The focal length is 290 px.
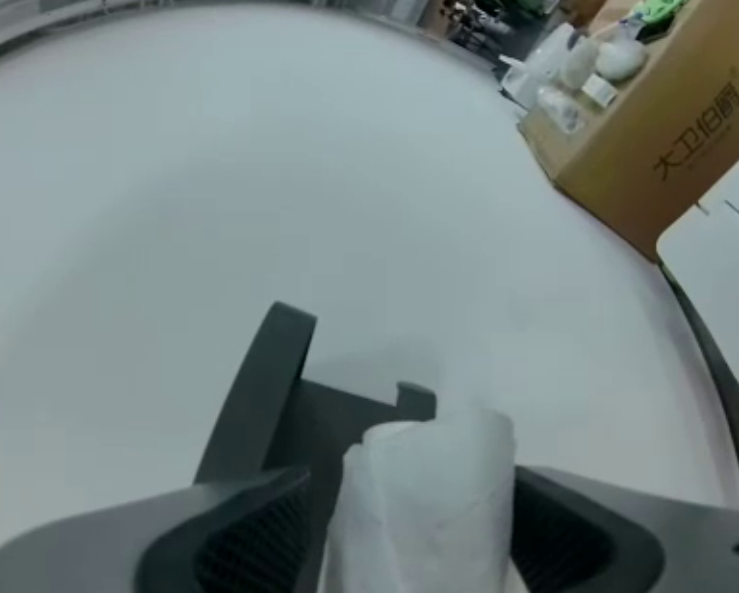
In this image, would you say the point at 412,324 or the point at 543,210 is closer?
the point at 412,324

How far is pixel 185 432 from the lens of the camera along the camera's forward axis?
0.150 meters

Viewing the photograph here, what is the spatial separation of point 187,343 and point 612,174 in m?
0.967

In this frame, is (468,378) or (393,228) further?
(393,228)

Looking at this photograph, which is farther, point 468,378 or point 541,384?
point 541,384

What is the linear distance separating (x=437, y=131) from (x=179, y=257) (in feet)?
2.129

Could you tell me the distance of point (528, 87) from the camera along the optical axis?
101.8 cm

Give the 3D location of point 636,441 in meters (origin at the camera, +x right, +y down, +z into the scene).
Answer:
(0.398, 0.211, 0.295)

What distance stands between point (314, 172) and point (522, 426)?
37.8 centimetres

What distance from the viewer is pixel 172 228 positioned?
0.232 meters

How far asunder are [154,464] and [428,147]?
641 mm

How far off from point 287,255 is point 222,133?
0.740 ft

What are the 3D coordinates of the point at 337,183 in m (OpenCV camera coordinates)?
(-0.041, -0.143, 0.361)

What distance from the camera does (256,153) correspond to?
1.115ft

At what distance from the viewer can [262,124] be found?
0.390 meters

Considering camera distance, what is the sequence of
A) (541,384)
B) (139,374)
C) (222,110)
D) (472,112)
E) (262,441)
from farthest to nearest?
1. (472,112)
2. (222,110)
3. (541,384)
4. (139,374)
5. (262,441)

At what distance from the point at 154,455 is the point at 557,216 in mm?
805

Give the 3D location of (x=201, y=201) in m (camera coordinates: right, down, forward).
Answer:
(-0.162, -0.094, 0.261)

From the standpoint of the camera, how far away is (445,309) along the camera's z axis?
0.301 meters

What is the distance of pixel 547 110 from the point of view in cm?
80.1

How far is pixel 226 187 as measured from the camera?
28.5 cm

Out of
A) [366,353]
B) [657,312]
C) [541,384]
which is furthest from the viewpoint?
[657,312]

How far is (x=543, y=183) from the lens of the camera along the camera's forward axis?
701 mm
